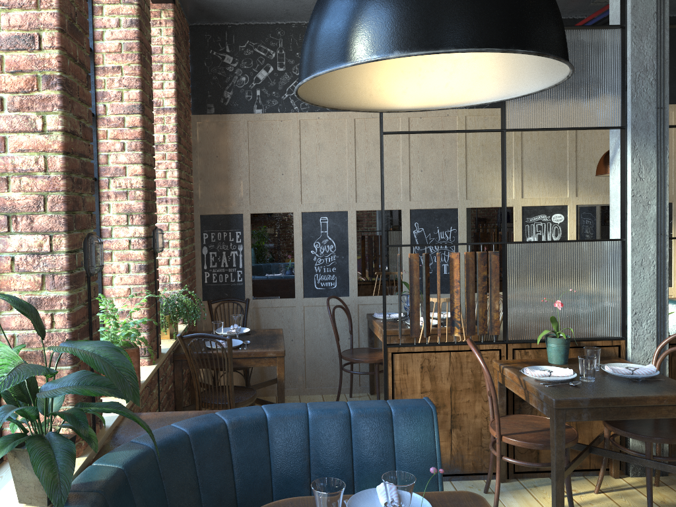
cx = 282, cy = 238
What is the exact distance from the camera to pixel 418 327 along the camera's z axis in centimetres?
346

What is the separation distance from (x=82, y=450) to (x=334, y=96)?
1501mm

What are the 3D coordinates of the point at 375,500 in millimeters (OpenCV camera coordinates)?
(311, 868, 1926)

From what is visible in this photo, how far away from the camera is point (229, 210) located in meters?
5.15

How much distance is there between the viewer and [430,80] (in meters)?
1.40

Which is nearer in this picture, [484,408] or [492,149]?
[484,408]

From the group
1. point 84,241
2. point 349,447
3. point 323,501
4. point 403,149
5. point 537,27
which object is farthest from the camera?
point 403,149

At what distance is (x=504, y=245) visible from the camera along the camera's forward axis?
345cm

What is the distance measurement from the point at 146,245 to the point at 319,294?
2.36 m

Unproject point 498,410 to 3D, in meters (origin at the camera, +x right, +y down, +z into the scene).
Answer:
(1.10, 0.88, 2.96)

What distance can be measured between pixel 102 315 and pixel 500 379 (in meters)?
2.27

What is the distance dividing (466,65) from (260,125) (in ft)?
12.7

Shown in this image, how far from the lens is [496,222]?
17.1ft

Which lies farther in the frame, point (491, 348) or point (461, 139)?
point (461, 139)

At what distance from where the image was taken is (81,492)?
1.70 meters

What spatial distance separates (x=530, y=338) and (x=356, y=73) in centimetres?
269

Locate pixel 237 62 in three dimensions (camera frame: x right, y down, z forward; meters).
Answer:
(-0.40, -1.55, 5.13)

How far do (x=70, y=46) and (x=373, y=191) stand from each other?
355cm

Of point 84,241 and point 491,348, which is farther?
point 491,348

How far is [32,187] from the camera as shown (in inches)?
75.4

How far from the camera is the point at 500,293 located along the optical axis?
5232 mm

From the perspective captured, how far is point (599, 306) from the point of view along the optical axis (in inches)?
138

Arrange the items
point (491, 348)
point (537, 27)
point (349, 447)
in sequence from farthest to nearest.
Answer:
point (491, 348)
point (349, 447)
point (537, 27)
